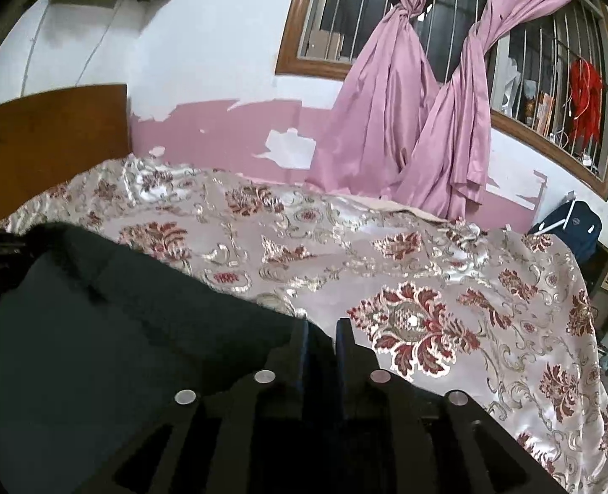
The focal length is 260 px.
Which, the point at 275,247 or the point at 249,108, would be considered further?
the point at 249,108

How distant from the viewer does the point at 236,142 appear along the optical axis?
42.09 inches

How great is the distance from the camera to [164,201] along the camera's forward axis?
76.5 centimetres

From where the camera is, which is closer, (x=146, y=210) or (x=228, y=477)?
(x=228, y=477)

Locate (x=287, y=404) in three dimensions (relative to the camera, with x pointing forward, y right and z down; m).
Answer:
(0.061, -0.005, 0.042)

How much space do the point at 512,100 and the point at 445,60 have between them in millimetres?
347

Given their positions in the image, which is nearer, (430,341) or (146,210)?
(430,341)

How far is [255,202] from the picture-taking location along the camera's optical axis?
2.449 ft

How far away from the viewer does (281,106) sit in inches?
37.59

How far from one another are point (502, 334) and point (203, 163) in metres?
1.31

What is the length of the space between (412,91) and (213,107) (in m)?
0.85

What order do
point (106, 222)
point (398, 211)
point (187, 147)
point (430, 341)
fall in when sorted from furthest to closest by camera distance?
1. point (187, 147)
2. point (398, 211)
3. point (106, 222)
4. point (430, 341)

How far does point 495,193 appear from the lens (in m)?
0.85

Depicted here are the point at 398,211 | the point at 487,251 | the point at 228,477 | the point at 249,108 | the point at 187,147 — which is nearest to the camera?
the point at 228,477

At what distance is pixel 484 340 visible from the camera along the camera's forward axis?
29.7 cm

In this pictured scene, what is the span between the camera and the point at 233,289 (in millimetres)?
347

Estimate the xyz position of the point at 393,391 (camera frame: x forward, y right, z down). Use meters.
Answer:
(0.060, 0.024, 0.039)

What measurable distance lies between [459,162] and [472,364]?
30.52 inches

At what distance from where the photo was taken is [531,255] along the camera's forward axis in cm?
64.9

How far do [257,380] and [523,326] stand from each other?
2.272ft

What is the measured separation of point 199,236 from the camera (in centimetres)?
46.1

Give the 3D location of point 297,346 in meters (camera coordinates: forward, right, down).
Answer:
(0.089, -0.003, 0.036)

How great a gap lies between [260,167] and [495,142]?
1.00 meters
